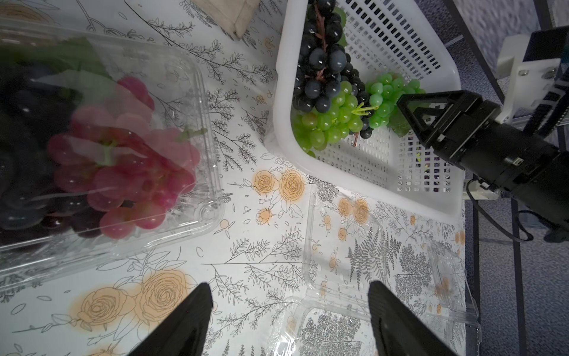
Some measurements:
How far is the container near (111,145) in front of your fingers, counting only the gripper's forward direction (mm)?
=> 48 millimeters
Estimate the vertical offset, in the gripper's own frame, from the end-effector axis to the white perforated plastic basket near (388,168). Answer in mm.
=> down by 72 millimeters
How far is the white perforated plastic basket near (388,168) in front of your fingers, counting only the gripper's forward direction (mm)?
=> 286 millimeters
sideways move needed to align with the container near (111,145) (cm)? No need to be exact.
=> left by 10 centimeters
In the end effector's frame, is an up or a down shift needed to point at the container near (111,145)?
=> up
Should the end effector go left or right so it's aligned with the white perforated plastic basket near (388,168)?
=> right
